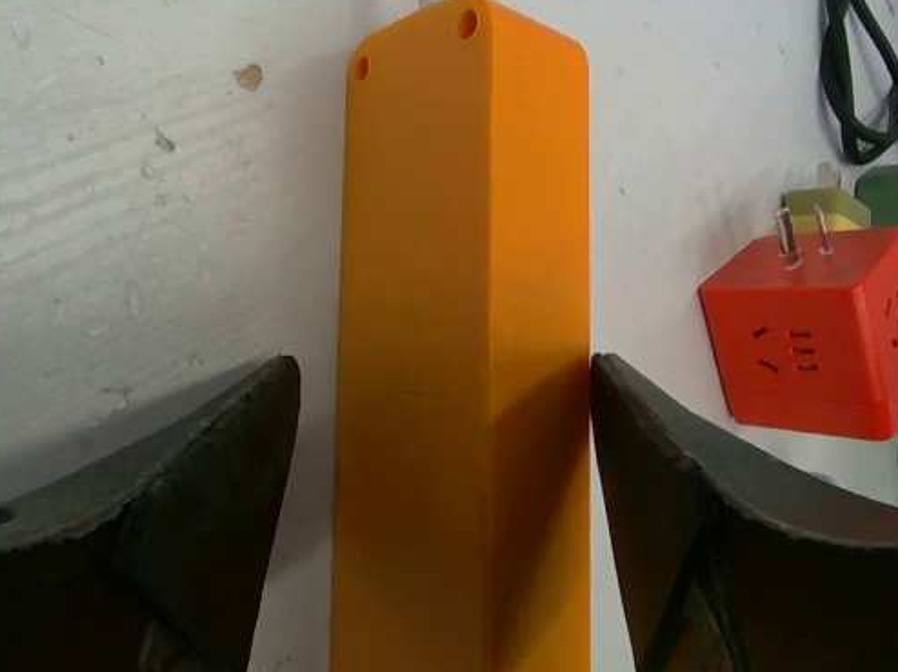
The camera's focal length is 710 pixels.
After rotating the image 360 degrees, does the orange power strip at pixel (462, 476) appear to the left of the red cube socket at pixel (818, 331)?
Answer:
Yes
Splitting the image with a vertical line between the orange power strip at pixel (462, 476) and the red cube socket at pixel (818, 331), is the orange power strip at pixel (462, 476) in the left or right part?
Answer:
Left
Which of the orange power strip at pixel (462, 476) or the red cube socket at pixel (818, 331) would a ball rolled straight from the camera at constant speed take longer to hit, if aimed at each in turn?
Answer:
The red cube socket
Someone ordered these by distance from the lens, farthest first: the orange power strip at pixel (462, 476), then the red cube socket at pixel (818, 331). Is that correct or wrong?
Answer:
Wrong
